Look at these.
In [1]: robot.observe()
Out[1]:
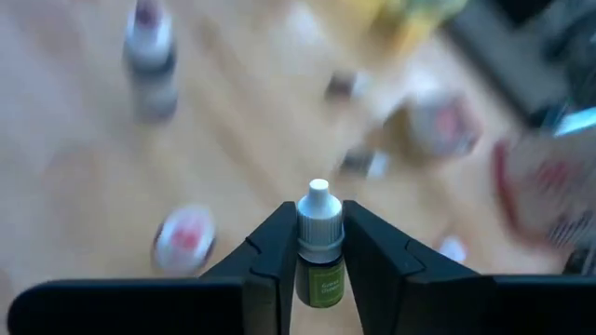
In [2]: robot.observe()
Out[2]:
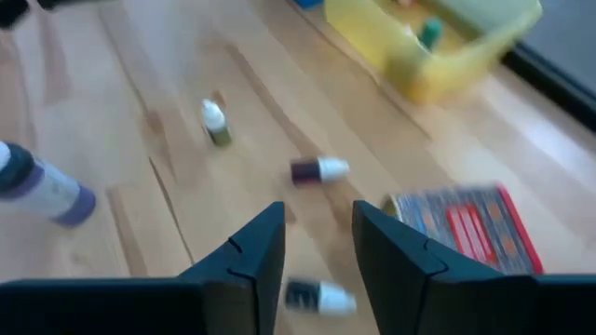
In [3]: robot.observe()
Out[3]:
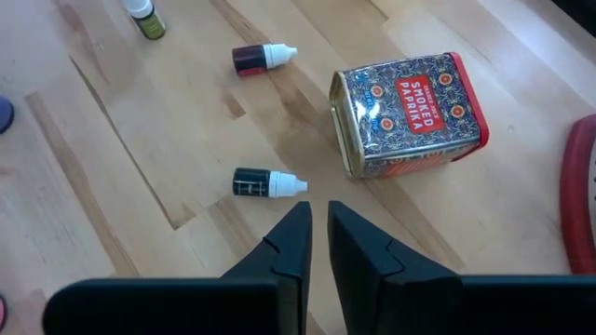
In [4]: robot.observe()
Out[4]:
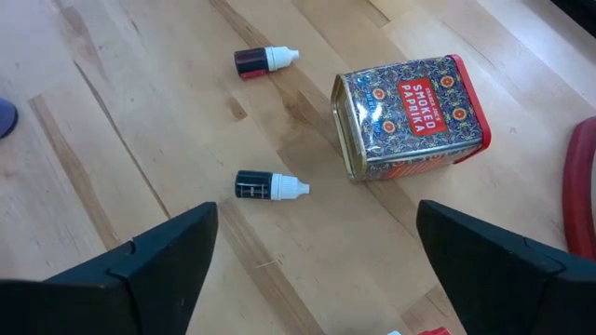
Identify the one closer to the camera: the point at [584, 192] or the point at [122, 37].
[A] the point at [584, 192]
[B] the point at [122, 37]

A

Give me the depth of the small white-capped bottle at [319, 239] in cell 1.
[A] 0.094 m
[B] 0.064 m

A

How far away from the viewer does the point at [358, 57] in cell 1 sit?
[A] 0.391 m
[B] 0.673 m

A

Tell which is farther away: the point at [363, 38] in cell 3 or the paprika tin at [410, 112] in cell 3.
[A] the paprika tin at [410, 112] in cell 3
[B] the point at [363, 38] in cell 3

B

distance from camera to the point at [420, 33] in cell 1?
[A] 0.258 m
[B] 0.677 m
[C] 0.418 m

C

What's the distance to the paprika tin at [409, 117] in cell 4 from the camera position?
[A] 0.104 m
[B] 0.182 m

B

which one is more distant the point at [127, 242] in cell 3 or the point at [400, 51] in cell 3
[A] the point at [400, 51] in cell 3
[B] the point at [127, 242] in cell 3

A

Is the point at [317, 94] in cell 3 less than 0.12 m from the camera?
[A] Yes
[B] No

B

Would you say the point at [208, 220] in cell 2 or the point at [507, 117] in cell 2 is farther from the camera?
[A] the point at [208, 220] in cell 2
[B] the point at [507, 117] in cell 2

B

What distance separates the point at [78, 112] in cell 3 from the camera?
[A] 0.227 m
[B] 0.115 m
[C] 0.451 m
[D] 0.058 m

A

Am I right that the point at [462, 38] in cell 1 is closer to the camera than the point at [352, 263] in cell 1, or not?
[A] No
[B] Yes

A

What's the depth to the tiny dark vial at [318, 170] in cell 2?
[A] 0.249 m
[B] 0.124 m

A

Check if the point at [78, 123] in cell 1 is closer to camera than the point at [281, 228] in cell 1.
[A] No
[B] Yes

A

